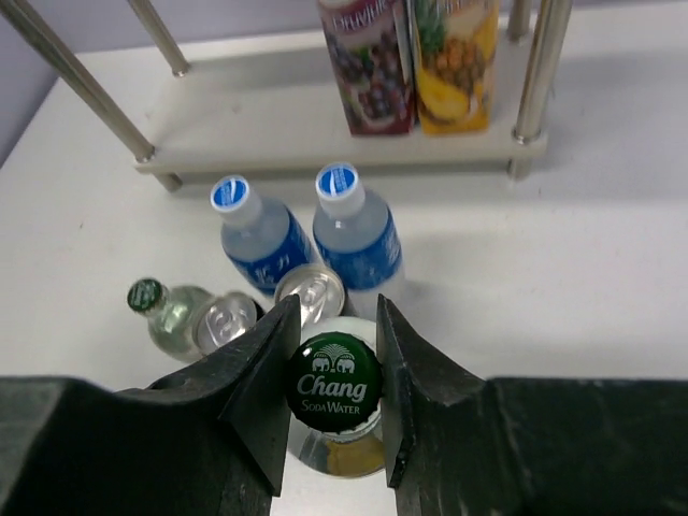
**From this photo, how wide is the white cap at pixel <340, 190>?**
2.9 cm.

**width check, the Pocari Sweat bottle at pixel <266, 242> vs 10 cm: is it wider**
No.

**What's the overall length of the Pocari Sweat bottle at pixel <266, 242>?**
8.7 cm.

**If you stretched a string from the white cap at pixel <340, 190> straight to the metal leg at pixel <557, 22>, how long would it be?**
22.3 cm.

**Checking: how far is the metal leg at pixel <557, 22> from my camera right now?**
32.5 cm.

